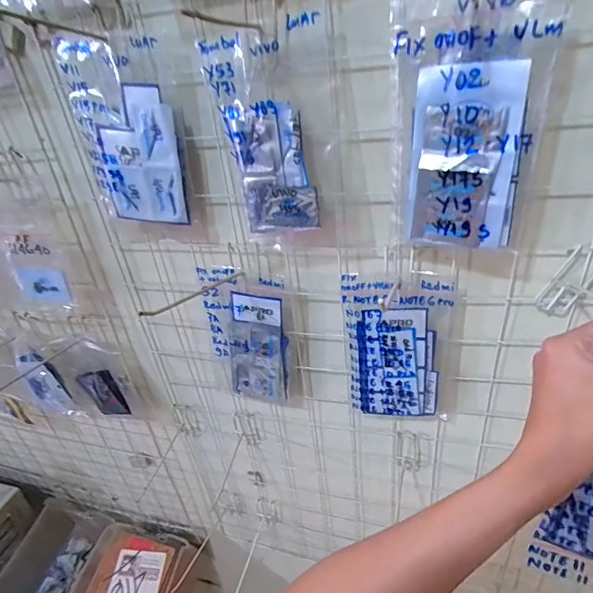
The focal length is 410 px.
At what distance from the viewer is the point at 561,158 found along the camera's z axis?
352mm

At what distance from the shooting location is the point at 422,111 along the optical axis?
13.25 inches

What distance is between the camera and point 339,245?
440mm

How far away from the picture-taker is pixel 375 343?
46.4 centimetres

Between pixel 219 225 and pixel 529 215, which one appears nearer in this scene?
pixel 529 215

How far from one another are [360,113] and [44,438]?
82.0cm

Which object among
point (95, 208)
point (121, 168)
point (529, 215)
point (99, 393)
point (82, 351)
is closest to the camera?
point (529, 215)

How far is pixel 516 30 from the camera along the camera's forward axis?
0.934 ft

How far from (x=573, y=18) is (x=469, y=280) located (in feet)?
0.76

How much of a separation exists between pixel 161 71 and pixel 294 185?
16.6 cm

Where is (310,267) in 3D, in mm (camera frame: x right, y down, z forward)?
(17, -34, 477)

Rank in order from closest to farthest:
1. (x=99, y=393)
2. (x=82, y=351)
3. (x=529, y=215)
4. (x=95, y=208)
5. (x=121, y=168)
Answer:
(x=529, y=215), (x=121, y=168), (x=95, y=208), (x=82, y=351), (x=99, y=393)

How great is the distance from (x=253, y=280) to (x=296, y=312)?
67 mm

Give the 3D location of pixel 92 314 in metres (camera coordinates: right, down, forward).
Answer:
(-0.308, 0.027, 0.615)

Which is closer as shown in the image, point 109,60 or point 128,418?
point 109,60

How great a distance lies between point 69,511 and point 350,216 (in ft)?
3.00

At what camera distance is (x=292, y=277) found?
47.3 centimetres

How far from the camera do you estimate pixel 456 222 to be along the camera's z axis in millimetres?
364

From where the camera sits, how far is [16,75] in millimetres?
449

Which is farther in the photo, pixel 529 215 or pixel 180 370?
pixel 180 370

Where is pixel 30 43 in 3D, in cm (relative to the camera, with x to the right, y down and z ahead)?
(-27.8, -26.4, 42.6)

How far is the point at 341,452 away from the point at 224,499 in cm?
28.0

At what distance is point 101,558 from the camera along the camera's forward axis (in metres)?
0.80
